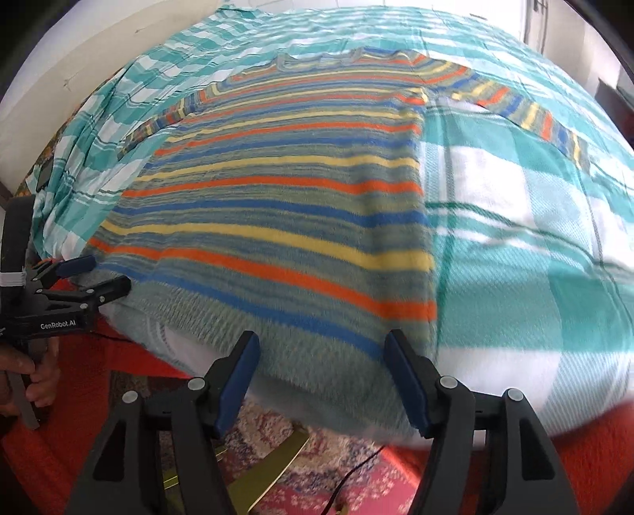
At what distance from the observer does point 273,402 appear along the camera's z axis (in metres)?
0.13

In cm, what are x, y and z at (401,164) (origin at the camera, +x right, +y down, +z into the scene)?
(6.1, -8.2, 16.5)

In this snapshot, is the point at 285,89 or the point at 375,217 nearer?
the point at 375,217

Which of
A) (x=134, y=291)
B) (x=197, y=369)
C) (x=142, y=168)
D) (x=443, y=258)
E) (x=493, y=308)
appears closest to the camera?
(x=493, y=308)

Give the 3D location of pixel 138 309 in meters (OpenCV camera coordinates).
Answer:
(-0.153, 0.032, 0.160)

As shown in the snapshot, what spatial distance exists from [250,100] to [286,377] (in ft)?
1.21

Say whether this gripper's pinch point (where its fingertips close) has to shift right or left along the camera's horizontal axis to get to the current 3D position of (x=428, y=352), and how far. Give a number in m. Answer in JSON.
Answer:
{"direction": "right", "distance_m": 0.048}

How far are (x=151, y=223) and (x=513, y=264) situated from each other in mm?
309

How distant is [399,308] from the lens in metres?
0.12

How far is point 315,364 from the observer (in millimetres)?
112

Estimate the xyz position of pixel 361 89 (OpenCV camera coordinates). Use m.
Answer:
(0.051, -0.229, 0.241)

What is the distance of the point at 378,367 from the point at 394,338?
0.02 metres

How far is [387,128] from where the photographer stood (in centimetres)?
18.9

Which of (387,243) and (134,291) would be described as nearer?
(387,243)

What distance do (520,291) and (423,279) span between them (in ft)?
0.20

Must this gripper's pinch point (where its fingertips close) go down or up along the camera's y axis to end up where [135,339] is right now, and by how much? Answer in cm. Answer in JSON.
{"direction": "down", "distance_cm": 2.7}

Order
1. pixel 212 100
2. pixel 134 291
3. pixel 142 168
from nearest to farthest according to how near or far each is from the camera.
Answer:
1. pixel 134 291
2. pixel 142 168
3. pixel 212 100

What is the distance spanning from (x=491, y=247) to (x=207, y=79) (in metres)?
0.68

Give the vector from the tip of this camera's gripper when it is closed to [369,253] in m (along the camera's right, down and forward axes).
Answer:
(0.027, -0.047, 0.008)

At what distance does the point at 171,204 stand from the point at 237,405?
213mm

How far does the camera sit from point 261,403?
0.14 m

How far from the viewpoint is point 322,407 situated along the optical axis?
116 millimetres

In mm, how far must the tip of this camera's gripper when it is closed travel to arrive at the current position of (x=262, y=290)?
43

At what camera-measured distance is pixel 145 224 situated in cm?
20.5

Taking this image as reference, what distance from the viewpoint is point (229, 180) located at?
0.647 feet

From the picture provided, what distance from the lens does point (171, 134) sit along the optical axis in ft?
0.95
